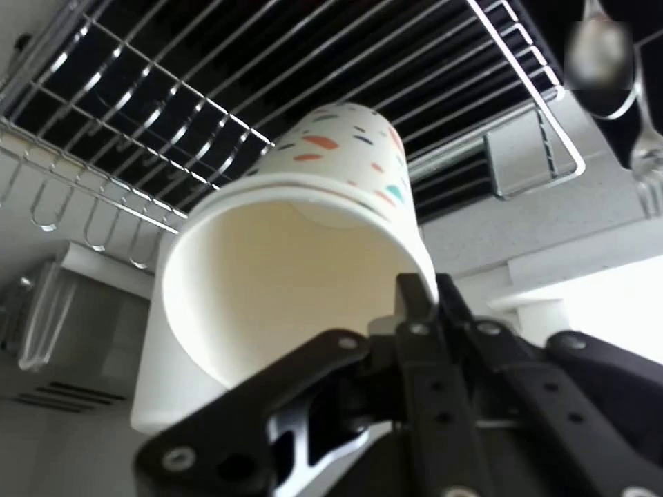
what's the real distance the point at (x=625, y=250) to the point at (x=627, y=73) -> 338 millimeters
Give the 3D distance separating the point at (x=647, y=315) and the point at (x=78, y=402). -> 892 millimeters
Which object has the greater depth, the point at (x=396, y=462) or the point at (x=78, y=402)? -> the point at (x=78, y=402)
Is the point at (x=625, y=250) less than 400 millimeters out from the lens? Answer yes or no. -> no
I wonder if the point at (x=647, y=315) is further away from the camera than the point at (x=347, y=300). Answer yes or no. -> yes
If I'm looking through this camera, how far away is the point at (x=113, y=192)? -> 557 millimeters
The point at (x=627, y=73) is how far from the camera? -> 261 millimeters
